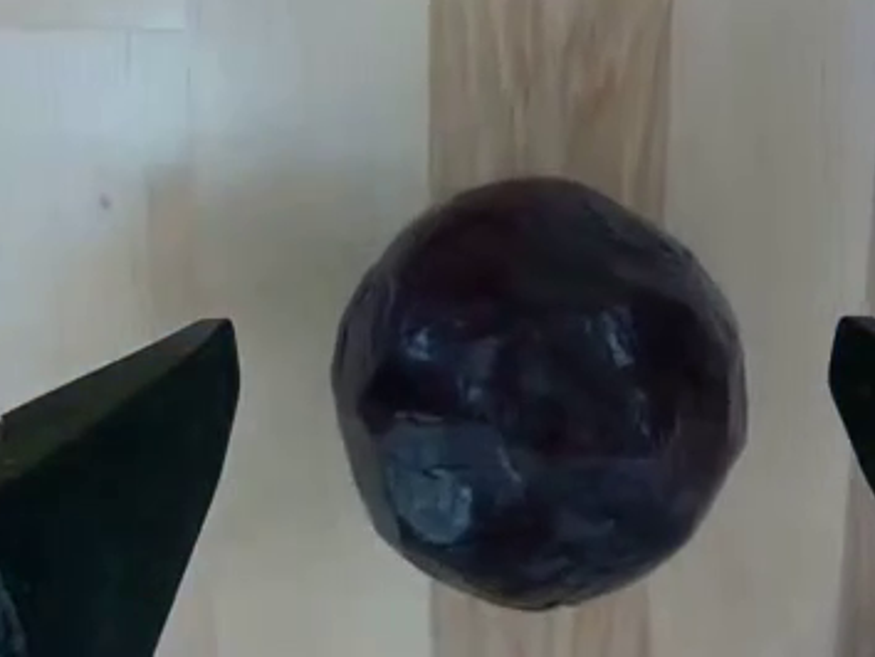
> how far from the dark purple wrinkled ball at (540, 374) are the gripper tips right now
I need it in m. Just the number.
0.006
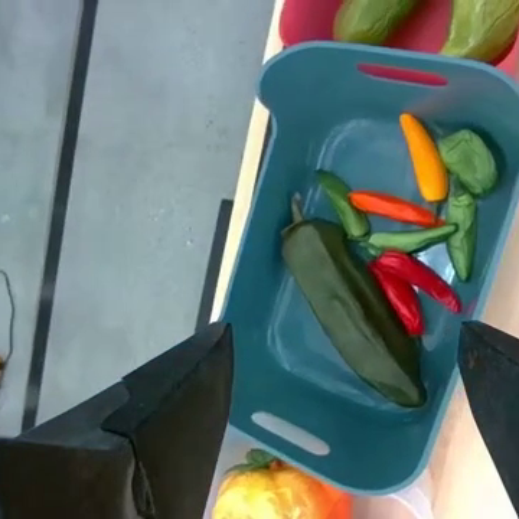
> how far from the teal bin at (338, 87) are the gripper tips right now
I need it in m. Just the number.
0.192
